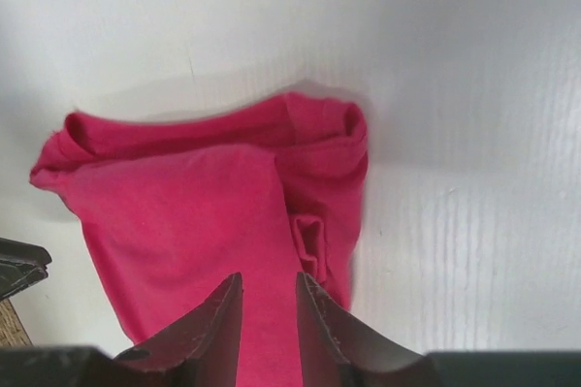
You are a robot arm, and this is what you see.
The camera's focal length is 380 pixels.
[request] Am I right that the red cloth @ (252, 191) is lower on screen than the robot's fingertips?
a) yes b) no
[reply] b) no
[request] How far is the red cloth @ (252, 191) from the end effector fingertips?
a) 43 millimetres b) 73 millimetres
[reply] a) 43 millimetres
